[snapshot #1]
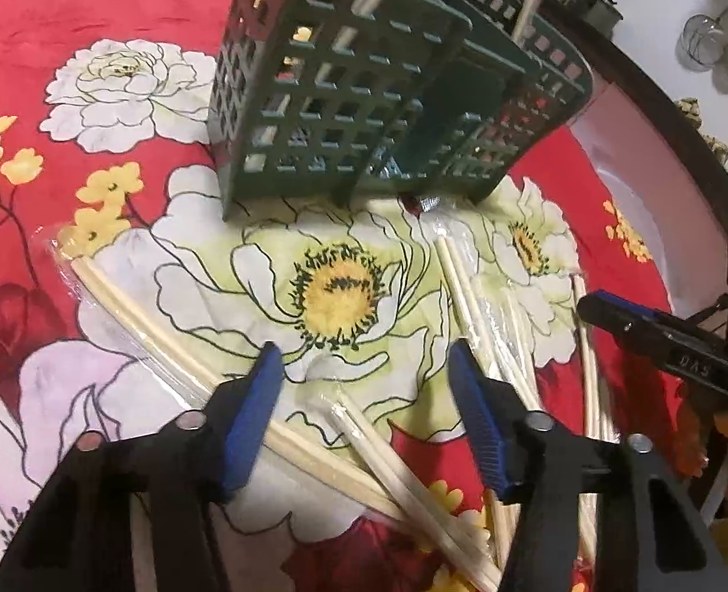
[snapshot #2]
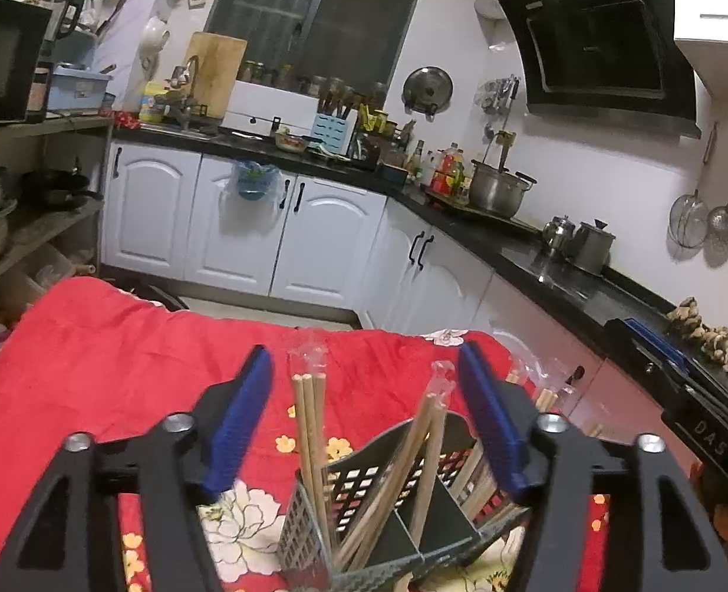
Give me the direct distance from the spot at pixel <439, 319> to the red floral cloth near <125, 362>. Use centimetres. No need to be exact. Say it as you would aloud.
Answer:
eighty-eight centimetres
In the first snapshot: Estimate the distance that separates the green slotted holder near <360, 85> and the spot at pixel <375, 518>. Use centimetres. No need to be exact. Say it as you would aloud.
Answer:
fifteen centimetres
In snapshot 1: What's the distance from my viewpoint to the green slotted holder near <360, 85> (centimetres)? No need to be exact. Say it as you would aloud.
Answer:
eleven centimetres
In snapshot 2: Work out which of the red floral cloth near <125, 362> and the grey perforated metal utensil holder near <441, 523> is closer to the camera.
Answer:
the grey perforated metal utensil holder
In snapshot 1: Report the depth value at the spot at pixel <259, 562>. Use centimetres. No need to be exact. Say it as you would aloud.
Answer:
nine centimetres
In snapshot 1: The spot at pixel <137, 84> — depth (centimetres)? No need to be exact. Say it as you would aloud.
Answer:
fourteen centimetres
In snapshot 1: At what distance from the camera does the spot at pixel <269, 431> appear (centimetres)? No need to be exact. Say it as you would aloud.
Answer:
eleven centimetres
